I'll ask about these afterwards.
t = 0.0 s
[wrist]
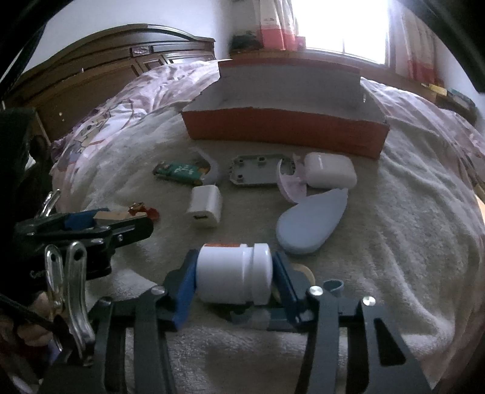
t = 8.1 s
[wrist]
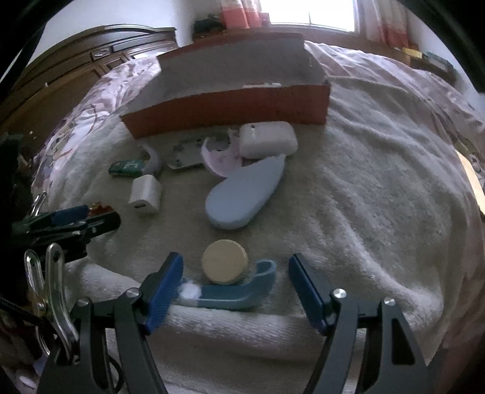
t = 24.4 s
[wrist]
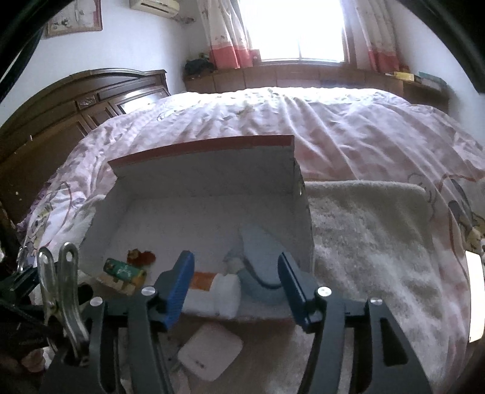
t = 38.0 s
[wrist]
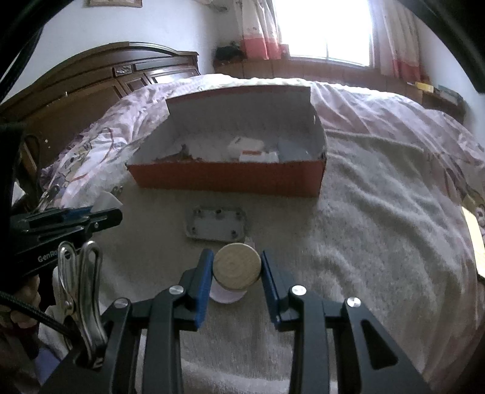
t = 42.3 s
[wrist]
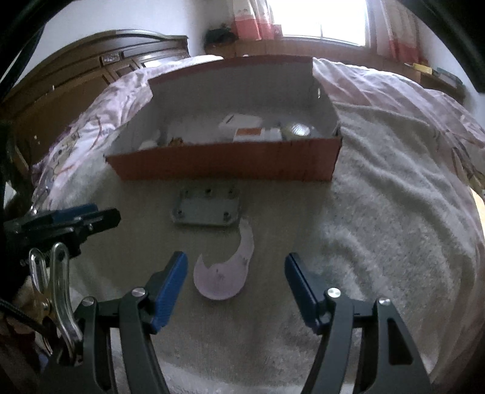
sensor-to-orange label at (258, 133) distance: 160 mm
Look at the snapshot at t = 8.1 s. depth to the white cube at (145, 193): 150 mm
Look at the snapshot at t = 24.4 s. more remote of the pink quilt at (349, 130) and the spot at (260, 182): The pink quilt at (349, 130)
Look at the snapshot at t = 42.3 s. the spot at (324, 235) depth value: 138 mm
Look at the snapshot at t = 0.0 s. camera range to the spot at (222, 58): 1730 mm
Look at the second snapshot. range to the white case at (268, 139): 159 mm
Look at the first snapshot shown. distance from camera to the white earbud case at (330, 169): 159 mm
